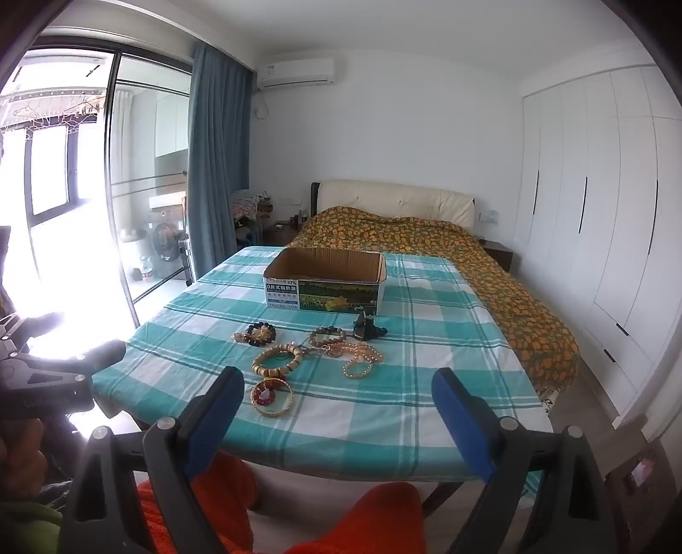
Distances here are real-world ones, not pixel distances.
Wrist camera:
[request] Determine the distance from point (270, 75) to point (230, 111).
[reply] around 0.61 meters
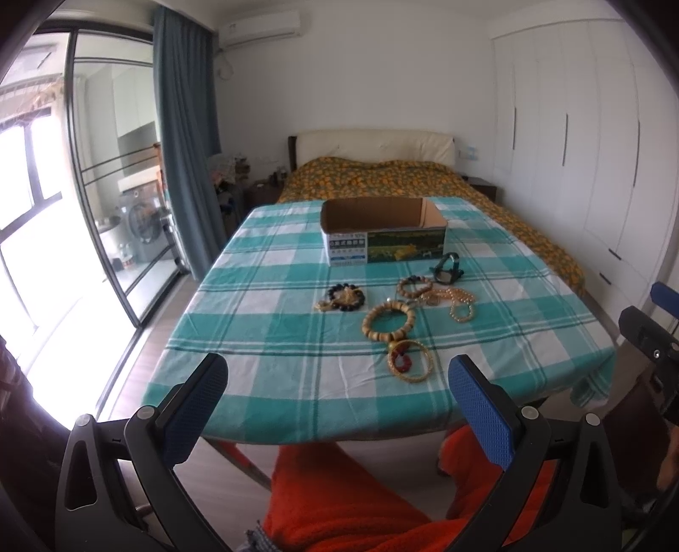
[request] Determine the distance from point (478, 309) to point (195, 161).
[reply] around 2.06 meters
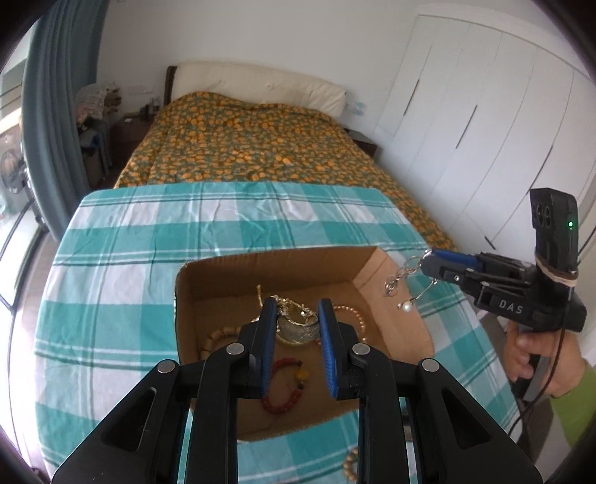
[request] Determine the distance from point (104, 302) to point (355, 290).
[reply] around 0.41 meters
